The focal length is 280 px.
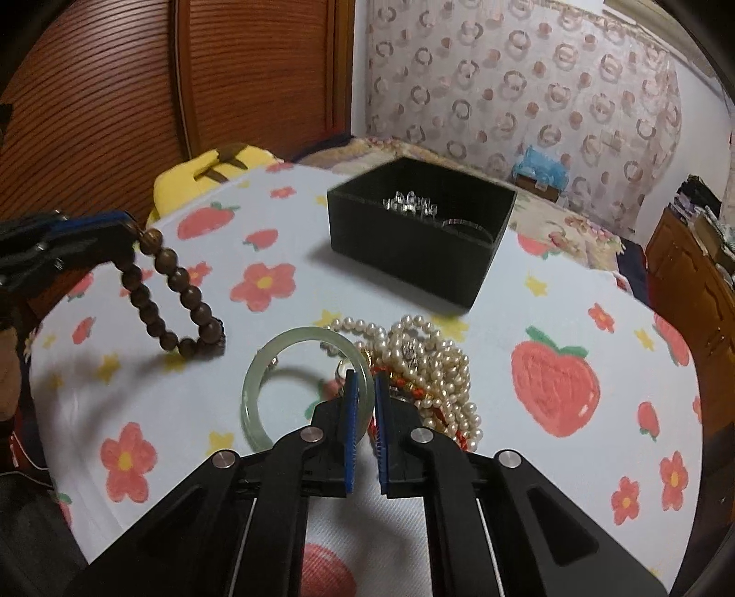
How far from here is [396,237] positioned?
193 mm

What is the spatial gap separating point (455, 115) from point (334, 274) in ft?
6.604

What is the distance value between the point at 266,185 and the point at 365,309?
0.266 meters

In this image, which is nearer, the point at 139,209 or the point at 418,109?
the point at 139,209

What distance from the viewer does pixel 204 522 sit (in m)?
0.042

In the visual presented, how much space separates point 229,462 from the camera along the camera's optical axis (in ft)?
0.207

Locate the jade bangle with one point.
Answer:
[271,400]

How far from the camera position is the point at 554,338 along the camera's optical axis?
0.182m

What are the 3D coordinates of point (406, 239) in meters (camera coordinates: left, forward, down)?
(-0.027, 0.189, -0.048)

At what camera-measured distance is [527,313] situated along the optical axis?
0.198 metres

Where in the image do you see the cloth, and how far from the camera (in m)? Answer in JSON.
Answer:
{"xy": [499, 498], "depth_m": 0.056}

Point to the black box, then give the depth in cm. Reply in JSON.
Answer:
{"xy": [423, 230], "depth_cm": 17.6}

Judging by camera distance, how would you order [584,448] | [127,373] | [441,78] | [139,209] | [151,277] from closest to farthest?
[584,448], [127,373], [151,277], [139,209], [441,78]

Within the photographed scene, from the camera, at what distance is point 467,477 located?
6.1cm

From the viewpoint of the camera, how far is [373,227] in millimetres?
198

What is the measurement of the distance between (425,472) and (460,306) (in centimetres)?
14.9

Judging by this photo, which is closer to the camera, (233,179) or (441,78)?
(233,179)

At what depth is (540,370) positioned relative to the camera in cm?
16.4

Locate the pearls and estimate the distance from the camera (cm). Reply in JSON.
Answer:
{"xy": [437, 363], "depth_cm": 14.9}

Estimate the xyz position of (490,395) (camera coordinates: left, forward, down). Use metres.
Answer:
(-0.075, 0.154, 0.051)

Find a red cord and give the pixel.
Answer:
[409, 384]

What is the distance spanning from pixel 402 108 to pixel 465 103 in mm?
488

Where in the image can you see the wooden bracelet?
(175, 299)
